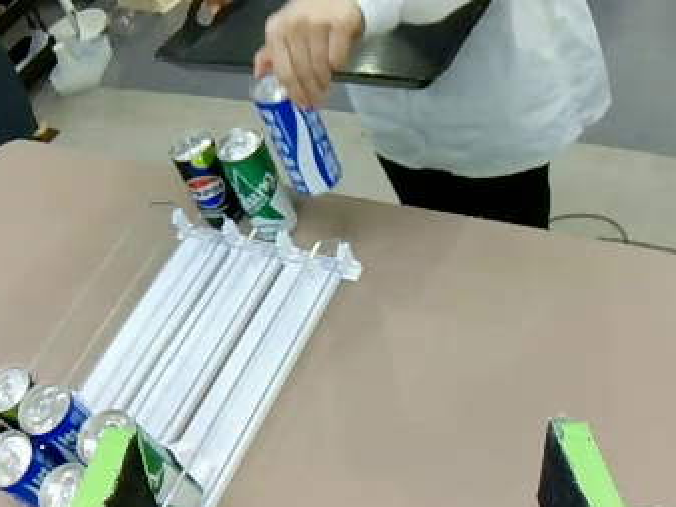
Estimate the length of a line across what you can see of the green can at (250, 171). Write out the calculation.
True span ≈ 12.3 cm
Endpoints: (230, 130), (280, 229)
Span in the image = √((280 − 230)² + (229 − 130)²) = 111 px
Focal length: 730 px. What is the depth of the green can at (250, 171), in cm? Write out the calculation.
Distance = focal length × true span ÷ span in the image = 730 × 12.3 ÷ 111 = 80.9 cm
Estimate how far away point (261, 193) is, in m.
0.763
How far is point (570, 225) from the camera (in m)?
1.842
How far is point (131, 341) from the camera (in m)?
0.756
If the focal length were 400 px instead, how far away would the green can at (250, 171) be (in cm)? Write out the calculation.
Distance = focal length × true span ÷ span in the image = 400 × 12.3 ÷ 111 = 44.3 cm
